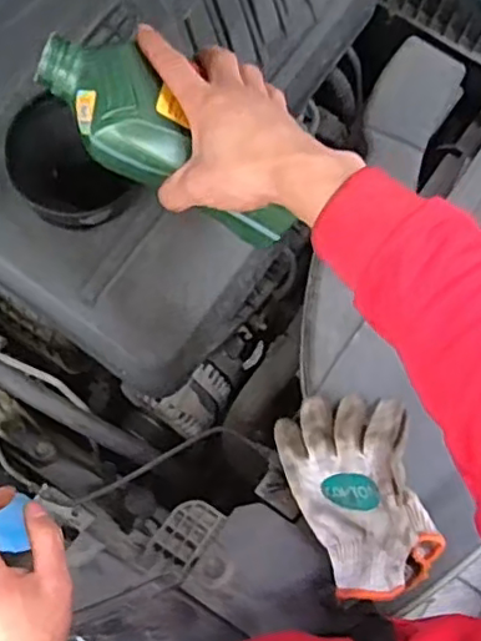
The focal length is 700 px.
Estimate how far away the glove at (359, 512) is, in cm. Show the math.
Endpoints: (323, 398), (387, 602)
Physical size ≈ 19.6 cm
Size in pixels = sqrt((387 - 323)^2 + (602 - 398)^2) = 214 px
Distance = focal length * physical size / size in pixels = 700 * 19.6 / 214 = 64.1 cm
